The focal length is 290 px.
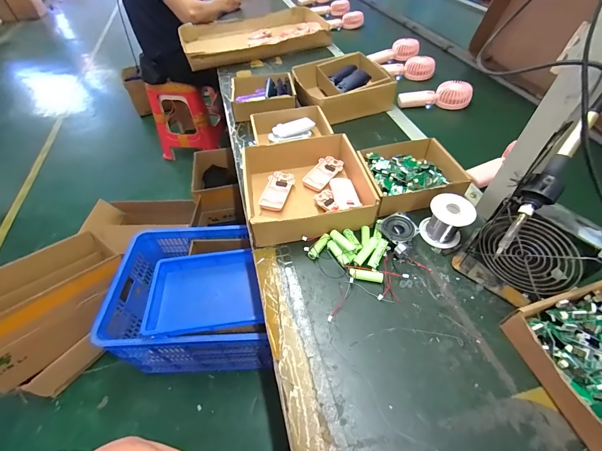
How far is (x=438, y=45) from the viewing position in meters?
0.994

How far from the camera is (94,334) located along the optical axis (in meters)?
0.789

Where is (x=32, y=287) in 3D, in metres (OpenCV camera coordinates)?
(-0.845, 0.194, 0.904)

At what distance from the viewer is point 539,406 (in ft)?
1.049

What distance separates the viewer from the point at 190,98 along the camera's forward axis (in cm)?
147.0

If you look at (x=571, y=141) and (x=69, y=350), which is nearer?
(x=571, y=141)

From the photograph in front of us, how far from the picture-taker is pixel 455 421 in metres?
0.317

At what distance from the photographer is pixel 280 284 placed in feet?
1.436

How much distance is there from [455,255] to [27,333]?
1.066m

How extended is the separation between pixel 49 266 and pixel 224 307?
59.7 cm

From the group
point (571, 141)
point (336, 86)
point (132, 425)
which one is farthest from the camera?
point (132, 425)

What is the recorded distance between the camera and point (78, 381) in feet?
3.087

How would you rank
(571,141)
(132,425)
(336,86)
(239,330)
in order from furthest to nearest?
(132,425), (239,330), (336,86), (571,141)

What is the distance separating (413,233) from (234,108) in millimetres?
522

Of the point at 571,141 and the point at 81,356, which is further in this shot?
the point at 81,356

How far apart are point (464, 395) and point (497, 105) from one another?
689 millimetres

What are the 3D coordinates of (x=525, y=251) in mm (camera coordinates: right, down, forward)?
(293, 34, 375)

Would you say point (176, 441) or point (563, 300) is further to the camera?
point (176, 441)

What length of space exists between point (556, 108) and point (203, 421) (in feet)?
3.598

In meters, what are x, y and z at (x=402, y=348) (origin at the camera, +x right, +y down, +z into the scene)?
(0.130, 0.158, 0.368)

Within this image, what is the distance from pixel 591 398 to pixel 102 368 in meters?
1.220

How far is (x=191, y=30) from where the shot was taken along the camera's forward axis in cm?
100.7

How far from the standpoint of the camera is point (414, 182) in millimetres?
531
